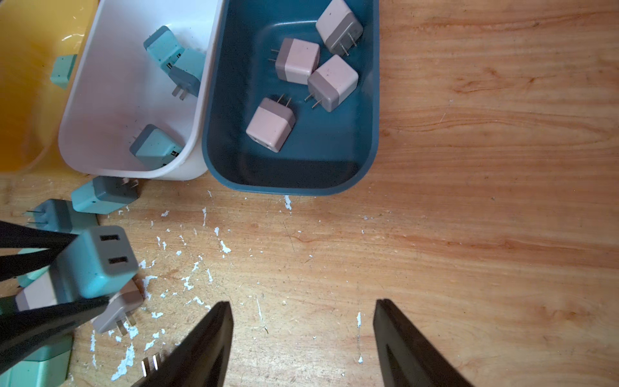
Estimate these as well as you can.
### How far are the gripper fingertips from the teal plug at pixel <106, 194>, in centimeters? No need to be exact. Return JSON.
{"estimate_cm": 27}

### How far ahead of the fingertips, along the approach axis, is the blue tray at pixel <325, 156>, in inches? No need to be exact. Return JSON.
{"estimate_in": 7}

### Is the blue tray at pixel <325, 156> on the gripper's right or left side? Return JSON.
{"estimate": "right"}

